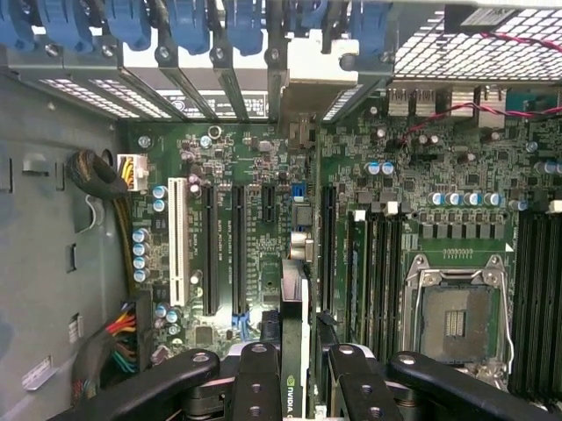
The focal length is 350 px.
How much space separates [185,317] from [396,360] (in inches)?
7.07

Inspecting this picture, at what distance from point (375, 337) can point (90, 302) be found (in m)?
0.190

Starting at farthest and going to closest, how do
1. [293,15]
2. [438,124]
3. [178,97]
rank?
1. [438,124]
2. [178,97]
3. [293,15]

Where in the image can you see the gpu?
[299,303]

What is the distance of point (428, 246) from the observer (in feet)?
0.807

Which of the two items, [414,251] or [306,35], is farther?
[414,251]

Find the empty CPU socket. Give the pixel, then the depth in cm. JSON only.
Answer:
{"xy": [461, 320], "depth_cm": 25.0}

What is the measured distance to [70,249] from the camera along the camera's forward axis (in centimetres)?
18.1

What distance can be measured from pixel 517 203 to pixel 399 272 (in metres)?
0.095

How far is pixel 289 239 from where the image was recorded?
0.242 m

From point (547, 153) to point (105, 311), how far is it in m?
0.320

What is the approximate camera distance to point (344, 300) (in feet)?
0.809

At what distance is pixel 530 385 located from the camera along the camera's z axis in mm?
253

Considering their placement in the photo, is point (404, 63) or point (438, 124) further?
point (438, 124)

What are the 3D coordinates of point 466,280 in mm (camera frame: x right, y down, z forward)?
(135, 48, 248)

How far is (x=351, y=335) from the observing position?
0.247m

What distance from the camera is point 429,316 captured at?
24.9 cm

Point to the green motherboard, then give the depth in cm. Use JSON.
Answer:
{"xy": [439, 175], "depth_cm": 24.3}

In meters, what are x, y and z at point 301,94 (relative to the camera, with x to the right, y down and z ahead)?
(0.009, -0.050, 0.144)

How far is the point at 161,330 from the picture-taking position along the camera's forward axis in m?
0.243
